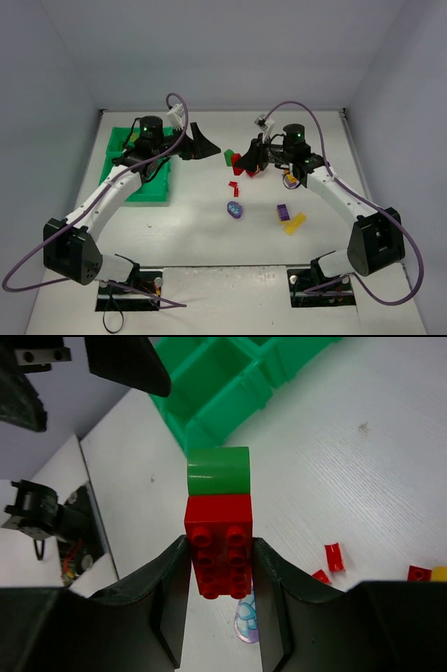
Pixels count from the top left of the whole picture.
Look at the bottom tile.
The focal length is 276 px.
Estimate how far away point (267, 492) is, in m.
0.386
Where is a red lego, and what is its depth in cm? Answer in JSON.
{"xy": [218, 553], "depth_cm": 13.6}
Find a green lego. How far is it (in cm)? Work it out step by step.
Position in the image: (218, 469)
Edge pixels: (187, 472), (249, 469)
Size in the image = sqrt((249 - 187)**2 + (472 - 469)**2) = 62 px
Physical size ~ 3.1 cm
Depth = focal length * physical size / size in the image = 276 * 3.1 / 62 = 13.8 cm
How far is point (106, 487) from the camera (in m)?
0.576
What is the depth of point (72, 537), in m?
0.534
